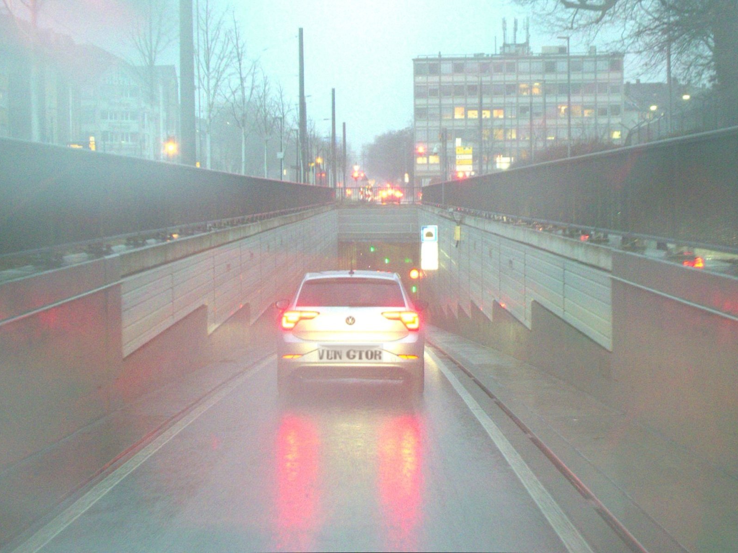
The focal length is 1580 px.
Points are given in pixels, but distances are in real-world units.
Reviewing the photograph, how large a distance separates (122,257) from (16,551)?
7.97 m

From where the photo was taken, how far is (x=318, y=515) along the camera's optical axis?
16976mm

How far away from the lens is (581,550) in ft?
26.7

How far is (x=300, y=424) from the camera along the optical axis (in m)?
17.1

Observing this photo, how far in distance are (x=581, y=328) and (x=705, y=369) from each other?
761 centimetres

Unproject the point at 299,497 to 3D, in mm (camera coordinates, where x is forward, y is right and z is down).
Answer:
(16991, -749, 2356)

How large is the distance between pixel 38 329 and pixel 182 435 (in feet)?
7.84

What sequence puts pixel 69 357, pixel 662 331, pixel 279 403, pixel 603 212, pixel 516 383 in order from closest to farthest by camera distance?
pixel 69 357 → pixel 662 331 → pixel 279 403 → pixel 603 212 → pixel 516 383

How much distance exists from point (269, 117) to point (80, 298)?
37.0 metres

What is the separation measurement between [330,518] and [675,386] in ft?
17.4

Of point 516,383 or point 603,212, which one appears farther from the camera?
point 516,383

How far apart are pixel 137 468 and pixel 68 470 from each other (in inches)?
19.7

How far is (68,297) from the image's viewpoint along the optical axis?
12451 mm

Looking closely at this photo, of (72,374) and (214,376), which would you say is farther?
(214,376)

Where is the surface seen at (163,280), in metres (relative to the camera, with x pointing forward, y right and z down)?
(17.99, -2.34, 0.05)

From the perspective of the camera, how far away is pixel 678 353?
12.6 m

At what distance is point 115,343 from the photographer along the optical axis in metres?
14.6

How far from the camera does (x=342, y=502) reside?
17.0 metres

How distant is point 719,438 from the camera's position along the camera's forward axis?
36.3 ft

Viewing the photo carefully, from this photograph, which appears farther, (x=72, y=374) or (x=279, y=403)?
(x=279, y=403)

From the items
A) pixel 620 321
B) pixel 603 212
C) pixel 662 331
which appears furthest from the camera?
pixel 603 212

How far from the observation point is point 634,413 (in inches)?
591

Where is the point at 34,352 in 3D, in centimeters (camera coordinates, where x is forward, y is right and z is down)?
(1122, -237, 54)
